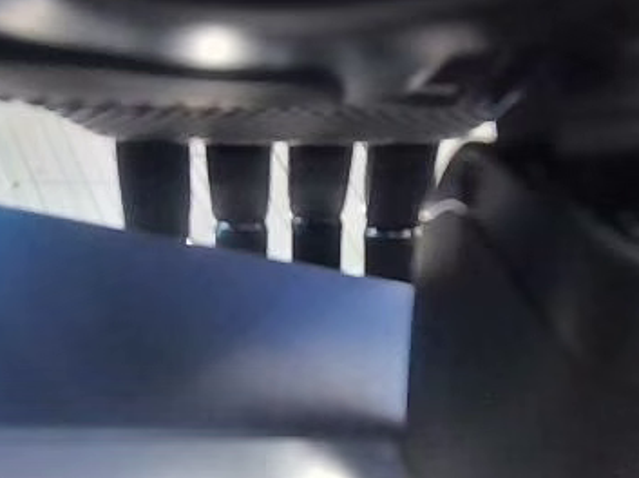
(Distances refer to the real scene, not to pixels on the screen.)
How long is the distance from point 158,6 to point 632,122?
48mm

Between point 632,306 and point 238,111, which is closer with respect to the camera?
point 632,306

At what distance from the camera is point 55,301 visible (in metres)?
0.062

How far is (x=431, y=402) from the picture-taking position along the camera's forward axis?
0.219ft

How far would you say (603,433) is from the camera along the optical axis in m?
0.051

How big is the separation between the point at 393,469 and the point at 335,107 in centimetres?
4.8

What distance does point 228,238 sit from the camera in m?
0.110

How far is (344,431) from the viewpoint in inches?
2.72

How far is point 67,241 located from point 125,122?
0.018 m

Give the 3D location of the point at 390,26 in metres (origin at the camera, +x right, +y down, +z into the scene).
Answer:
(0.007, -0.021, 0.054)

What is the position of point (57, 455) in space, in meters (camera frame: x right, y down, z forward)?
(-0.027, 0.023, 0.054)

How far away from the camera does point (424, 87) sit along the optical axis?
62 mm

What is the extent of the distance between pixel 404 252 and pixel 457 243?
4.9cm

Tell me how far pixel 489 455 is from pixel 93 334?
0.047 m

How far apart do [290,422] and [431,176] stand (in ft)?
0.180

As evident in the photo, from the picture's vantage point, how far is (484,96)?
0.062 metres

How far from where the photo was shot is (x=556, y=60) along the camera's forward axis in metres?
0.056

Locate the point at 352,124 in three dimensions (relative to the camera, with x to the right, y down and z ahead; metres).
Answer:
(0.004, -0.015, 0.074)

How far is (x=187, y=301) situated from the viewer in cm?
7.1
